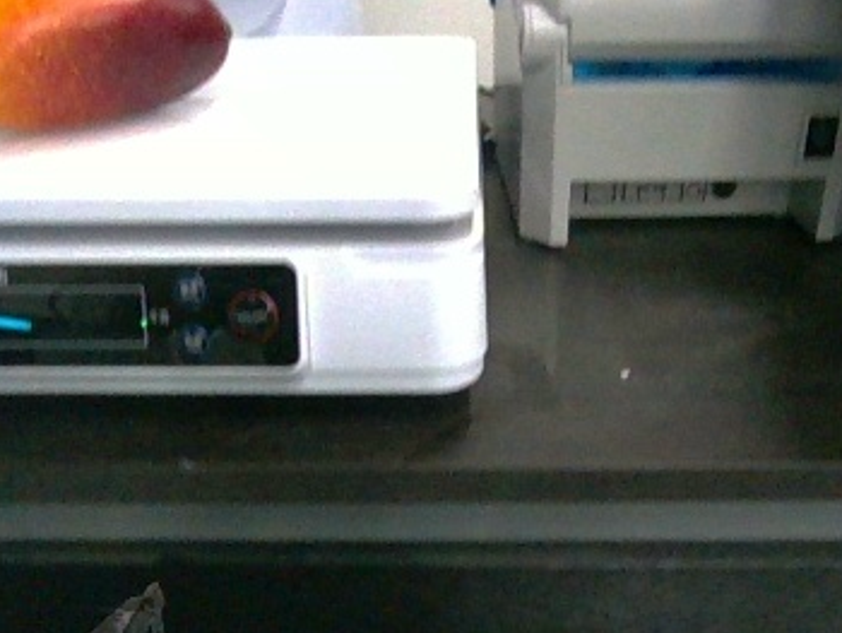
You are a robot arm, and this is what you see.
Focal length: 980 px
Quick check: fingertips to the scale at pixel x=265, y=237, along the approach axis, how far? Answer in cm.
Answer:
22.8 centimeters
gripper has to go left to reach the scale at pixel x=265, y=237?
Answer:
yes
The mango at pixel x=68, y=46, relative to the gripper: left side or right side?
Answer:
left
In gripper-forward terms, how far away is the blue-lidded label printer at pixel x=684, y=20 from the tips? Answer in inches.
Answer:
15.9 inches
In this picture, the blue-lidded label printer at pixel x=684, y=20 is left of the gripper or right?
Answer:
right
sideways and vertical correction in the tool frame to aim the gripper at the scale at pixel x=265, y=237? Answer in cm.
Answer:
left: 7.5 centimeters; down: 4.3 centimeters
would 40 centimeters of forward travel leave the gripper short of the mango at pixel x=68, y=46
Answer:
no
